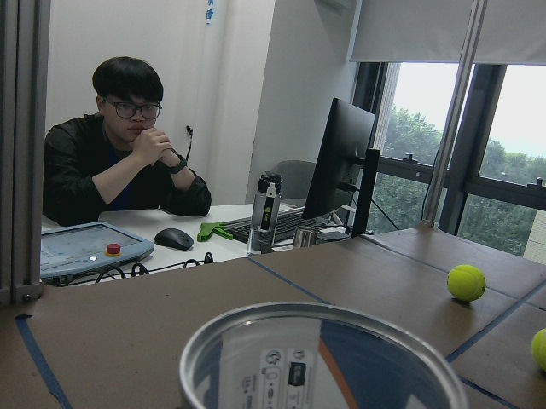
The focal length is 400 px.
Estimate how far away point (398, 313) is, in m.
0.653
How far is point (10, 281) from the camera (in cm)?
47.8
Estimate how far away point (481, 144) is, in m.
2.580
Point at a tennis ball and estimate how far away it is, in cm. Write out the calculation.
Pixel: (467, 285)
Opposite edges: (466, 265), (466, 301)
Size in pixels = 301 − 265 = 36 px
True size ≈ 6.5 cm
Distance from the camera = focal length × true size ÷ size in pixels = 400 × 6.5 ÷ 36 = 72.2 cm
